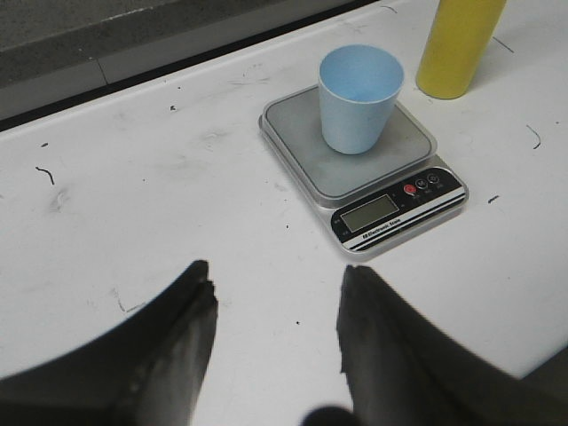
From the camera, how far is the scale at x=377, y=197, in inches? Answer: Its depth is about 16.7 in.
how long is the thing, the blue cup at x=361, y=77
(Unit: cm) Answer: Estimated 10.1 cm.
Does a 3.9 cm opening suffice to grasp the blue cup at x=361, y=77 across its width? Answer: nope
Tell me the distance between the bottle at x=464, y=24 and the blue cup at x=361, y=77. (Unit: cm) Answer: That's roughly 12.8 cm.
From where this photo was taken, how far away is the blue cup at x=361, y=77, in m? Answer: About 0.424 m.
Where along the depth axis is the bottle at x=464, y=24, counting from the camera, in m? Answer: About 0.449 m from the camera.
